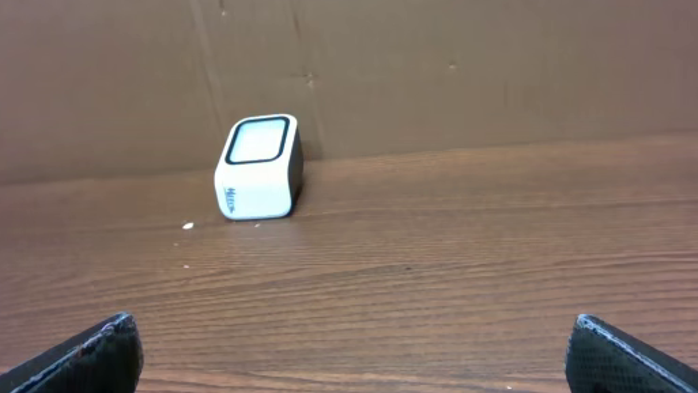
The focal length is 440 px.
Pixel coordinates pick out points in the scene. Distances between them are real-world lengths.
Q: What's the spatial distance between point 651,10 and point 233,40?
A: About 51.8 centimeters apart.
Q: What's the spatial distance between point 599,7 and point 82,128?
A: About 75.6 centimeters apart.
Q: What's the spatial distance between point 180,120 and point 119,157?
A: About 13.7 centimeters apart.
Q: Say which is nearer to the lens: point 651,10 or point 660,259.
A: Point 660,259 is the nearer one.
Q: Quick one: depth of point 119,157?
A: I'd estimate 71.2 centimeters.
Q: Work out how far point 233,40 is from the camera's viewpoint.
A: Close to 59.3 centimeters.
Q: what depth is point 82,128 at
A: 69.9 centimeters.
